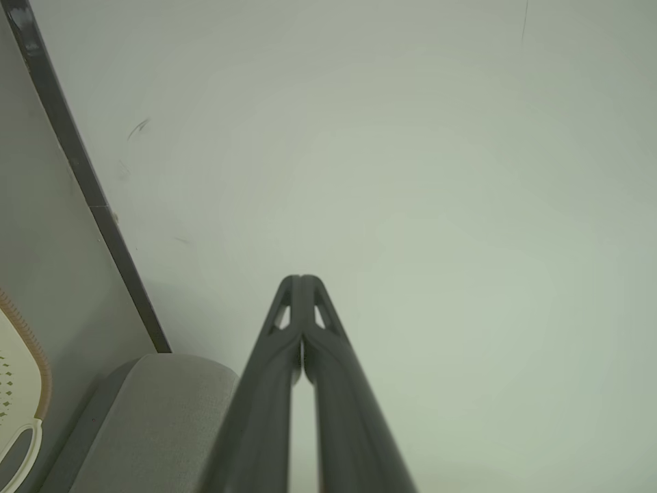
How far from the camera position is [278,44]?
38.6 centimetres

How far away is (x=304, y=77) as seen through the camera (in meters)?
0.40

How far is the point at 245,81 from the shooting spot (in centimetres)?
40.8

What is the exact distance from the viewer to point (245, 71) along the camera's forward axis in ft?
1.32

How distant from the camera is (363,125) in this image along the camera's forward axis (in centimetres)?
42.4

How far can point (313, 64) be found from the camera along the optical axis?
0.39 meters

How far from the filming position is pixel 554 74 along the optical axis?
1.347 ft

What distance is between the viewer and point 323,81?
40.2 centimetres
